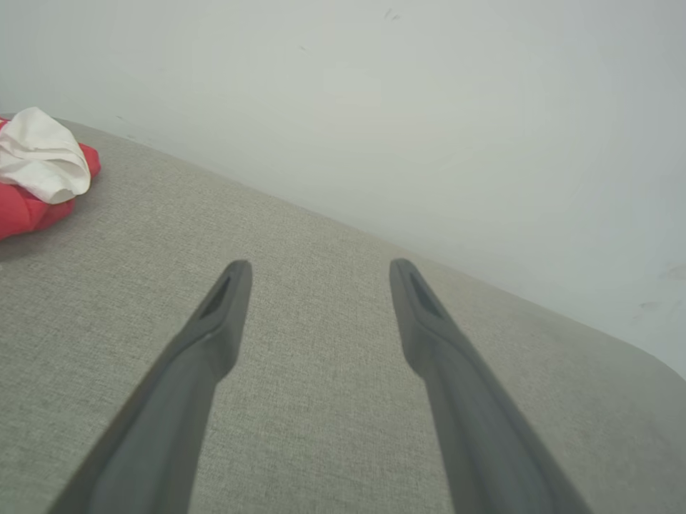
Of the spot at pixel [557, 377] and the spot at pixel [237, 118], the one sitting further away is the spot at pixel [237, 118].
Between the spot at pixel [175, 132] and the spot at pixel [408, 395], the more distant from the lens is the spot at pixel [175, 132].
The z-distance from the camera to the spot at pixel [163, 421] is 2.4 inches.
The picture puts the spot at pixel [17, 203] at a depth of 8.5 inches.
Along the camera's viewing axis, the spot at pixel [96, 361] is 8.0 inches out.
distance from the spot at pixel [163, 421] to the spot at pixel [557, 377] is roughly 17.0 inches
